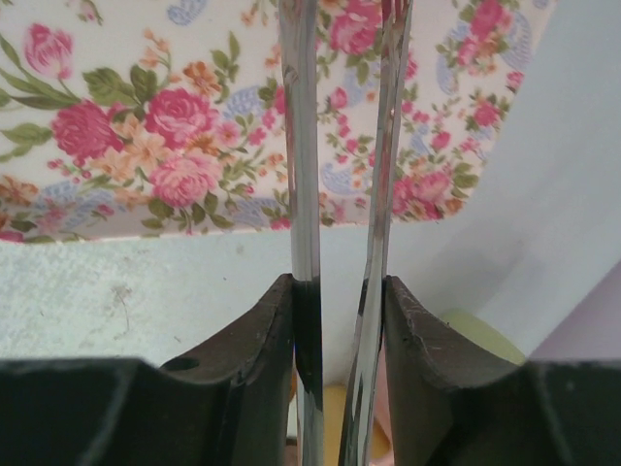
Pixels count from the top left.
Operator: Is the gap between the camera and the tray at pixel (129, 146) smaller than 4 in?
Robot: no
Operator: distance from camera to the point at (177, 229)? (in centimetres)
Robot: 22.5 cm
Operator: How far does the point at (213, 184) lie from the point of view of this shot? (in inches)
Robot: 9.2 in
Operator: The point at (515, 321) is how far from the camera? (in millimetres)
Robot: 525 mm
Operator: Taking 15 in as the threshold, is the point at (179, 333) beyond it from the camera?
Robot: no
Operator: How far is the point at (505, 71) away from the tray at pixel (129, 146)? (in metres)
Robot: 0.236 m
